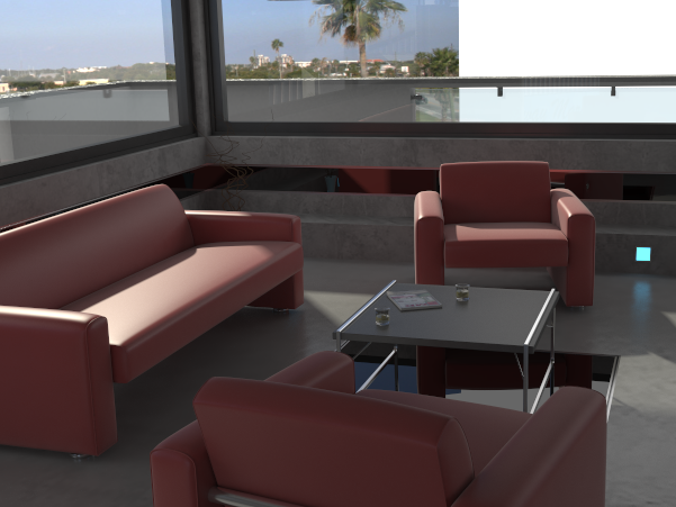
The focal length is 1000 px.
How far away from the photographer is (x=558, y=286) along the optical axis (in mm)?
6929

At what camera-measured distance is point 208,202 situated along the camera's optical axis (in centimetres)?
904

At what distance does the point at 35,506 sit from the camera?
416 centimetres

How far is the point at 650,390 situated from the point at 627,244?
2546 millimetres

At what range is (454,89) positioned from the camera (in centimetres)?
828

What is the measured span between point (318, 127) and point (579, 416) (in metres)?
5.82

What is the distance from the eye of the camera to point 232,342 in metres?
6.22

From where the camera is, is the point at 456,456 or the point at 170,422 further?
the point at 170,422

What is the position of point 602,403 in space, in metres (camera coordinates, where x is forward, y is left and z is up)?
(3.35, -0.89, -0.50)

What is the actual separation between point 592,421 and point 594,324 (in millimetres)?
3212

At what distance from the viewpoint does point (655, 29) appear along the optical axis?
7.66 metres

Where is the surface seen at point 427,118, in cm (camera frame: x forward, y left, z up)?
(840, -76, 114)

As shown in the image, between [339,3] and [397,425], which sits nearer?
[397,425]

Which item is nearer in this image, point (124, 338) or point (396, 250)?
point (124, 338)

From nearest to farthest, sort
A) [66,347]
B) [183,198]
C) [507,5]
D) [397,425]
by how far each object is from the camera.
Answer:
1. [397,425]
2. [66,347]
3. [507,5]
4. [183,198]

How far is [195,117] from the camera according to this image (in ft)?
29.1

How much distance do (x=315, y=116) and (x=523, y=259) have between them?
294 cm

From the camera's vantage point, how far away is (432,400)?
12.3 ft

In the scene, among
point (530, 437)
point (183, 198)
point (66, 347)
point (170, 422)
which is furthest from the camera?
point (183, 198)

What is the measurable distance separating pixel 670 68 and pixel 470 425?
5.11m

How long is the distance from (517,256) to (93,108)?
3.36m

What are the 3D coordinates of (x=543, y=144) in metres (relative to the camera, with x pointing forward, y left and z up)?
(7.95, -1.65, 0.87)

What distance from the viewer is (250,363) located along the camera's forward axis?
5.81 m
